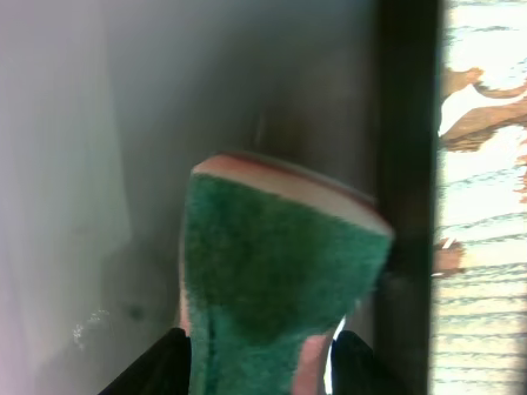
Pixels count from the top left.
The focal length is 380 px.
* **Up/down to aim the fingers at the sponge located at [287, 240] (camera frame):** up
* **the sponge camera depth:** 8.5 cm
